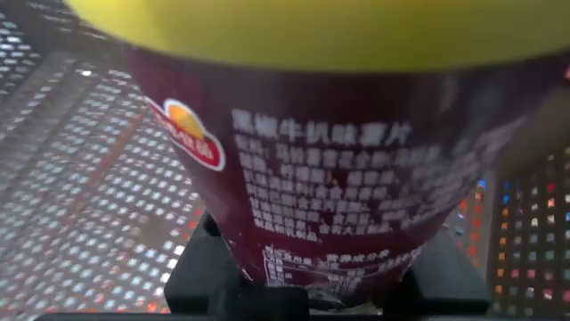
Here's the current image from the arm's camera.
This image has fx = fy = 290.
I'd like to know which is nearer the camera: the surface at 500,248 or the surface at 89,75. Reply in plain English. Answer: The nearer to the camera, of the surface at 500,248 and the surface at 89,75, is the surface at 500,248.
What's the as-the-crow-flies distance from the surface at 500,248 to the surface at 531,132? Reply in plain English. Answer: The 3D distance between the surface at 500,248 and the surface at 531,132 comes to 8.2 cm.
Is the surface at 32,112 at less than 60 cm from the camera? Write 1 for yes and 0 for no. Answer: 1
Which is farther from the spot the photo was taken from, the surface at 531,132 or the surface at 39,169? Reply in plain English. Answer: Checking the surface at 531,132 against the surface at 39,169, the farther from the camera turns out to be the surface at 39,169.
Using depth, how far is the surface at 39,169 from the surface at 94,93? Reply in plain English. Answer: Measured in 3D, the distance from the surface at 39,169 to the surface at 94,93 is 8.6 cm.
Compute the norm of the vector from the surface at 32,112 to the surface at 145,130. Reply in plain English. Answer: As the crow flies, the surface at 32,112 to the surface at 145,130 is 11.9 cm.
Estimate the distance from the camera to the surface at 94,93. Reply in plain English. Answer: The surface at 94,93 appears at a camera distance of 28.7 cm.
